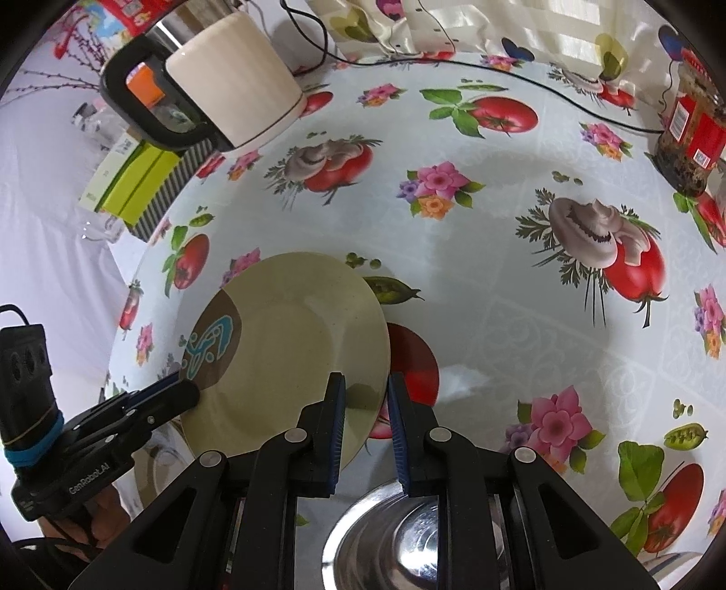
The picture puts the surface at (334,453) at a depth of 0.073 m.
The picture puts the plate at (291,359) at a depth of 0.154 m.
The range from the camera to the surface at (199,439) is 0.140 m.
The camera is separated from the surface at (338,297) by 0.148 m.
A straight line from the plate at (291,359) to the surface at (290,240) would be 0.103 m long.
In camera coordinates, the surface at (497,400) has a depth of 0.128 m.
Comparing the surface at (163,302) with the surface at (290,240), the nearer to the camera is the surface at (290,240).
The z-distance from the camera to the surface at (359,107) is 0.251 m.
